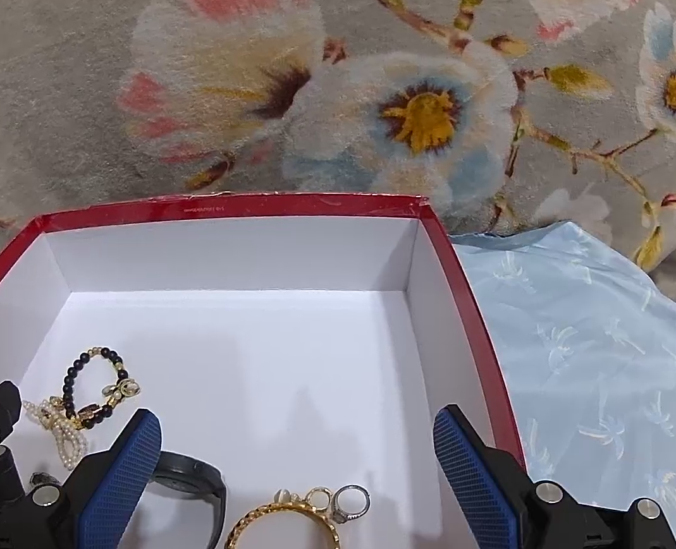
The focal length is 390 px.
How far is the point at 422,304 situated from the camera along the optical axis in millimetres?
279

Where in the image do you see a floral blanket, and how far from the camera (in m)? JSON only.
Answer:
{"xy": [296, 44], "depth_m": 0.270}

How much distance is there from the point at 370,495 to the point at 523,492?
14.8 centimetres

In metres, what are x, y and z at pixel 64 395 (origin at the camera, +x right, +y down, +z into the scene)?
(-0.196, 0.085, 0.224)

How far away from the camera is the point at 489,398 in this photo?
6.32 inches

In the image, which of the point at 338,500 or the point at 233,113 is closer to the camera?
the point at 338,500

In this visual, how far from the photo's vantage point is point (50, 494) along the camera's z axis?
2.22 inches

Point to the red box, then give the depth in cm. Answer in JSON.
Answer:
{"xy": [232, 205], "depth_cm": 27.5}

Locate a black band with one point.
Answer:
[195, 518]

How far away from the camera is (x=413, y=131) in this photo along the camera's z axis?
326 mm

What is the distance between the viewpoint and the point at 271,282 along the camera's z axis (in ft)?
1.045

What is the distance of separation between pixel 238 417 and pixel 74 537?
0.185 m

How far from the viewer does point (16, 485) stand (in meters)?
0.071

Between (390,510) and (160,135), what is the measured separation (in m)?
0.338

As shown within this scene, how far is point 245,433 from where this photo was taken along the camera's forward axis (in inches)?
8.80

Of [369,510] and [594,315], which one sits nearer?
[369,510]

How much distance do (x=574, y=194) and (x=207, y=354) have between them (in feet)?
1.319

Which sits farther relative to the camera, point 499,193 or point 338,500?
point 499,193

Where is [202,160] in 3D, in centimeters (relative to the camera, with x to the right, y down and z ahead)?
(-12.0, -10.6, 33.1)

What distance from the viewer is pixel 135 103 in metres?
0.281
